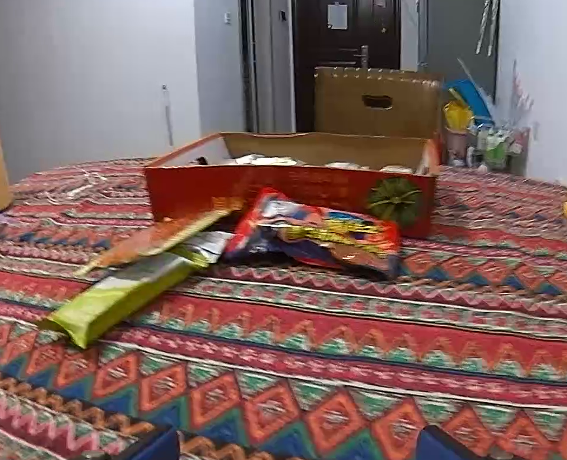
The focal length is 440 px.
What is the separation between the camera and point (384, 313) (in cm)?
31.5

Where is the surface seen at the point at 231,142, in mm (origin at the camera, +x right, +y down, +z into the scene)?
(-84, -143, 701)

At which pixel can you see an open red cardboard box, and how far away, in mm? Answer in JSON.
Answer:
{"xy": [293, 187], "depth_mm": 459}

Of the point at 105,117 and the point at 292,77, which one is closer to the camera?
the point at 105,117

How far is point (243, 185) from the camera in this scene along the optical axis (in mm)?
474

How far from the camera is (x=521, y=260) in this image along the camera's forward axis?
0.393 meters

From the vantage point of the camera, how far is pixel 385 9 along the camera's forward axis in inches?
169.45

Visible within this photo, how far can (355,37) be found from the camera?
452.0cm

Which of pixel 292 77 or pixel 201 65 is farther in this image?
pixel 292 77

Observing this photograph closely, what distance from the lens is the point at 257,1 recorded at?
389.2 cm

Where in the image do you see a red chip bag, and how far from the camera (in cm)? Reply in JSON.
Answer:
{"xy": [322, 237], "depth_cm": 37.5}

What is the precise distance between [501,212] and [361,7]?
15.112 ft

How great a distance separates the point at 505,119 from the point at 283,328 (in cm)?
248.8

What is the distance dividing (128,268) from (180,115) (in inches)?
112.14

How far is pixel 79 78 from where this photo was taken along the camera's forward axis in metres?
3.082

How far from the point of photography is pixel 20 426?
0.706ft

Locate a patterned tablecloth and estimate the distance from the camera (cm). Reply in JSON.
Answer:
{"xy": [358, 351], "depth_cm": 27.3}

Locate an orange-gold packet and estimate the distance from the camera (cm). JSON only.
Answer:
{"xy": [157, 242], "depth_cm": 38.3}

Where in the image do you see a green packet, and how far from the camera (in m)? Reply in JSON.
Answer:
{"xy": [122, 301], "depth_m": 0.314}

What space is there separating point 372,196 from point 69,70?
3444 millimetres

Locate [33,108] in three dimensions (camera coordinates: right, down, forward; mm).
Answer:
(-2139, -1172, 3294)

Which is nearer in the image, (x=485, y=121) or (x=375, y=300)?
(x=375, y=300)
